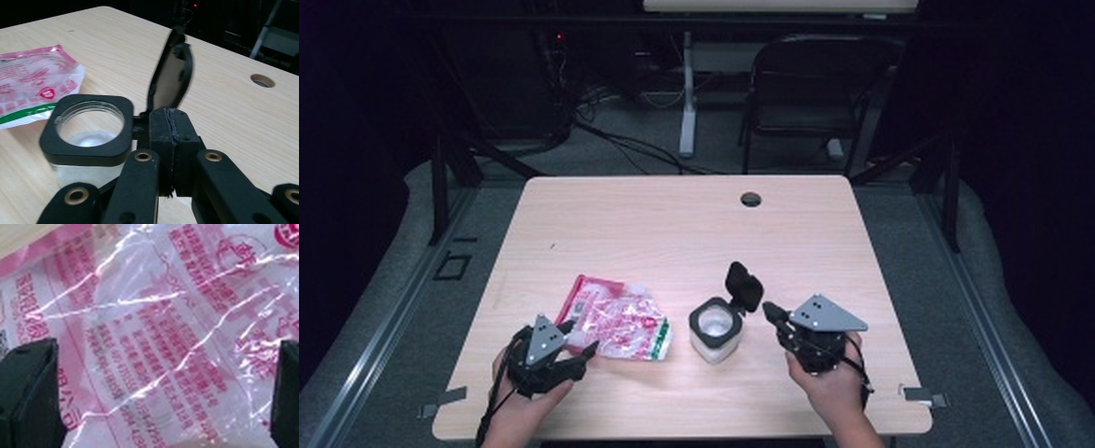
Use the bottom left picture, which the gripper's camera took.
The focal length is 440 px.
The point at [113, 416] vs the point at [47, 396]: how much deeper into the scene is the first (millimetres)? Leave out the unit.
46

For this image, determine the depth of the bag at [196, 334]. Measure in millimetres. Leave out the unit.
155

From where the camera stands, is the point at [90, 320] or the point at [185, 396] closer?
point at [185, 396]

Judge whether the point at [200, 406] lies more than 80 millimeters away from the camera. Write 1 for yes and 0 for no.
1

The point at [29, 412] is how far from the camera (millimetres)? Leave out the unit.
80

